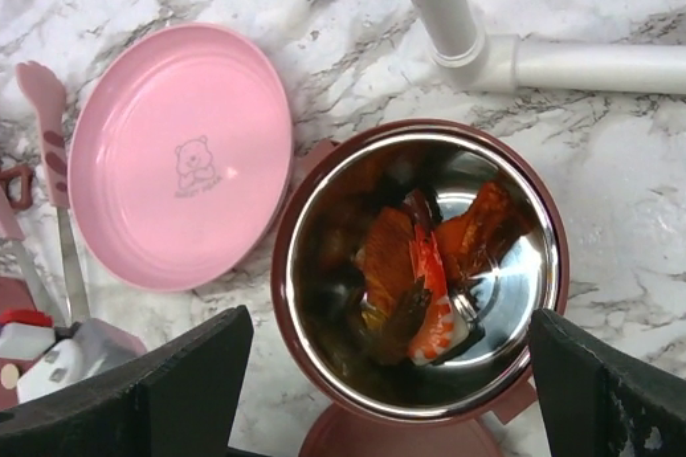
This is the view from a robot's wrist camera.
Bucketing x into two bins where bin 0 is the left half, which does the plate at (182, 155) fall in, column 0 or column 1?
column 0
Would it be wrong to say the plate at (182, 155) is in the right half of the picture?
yes
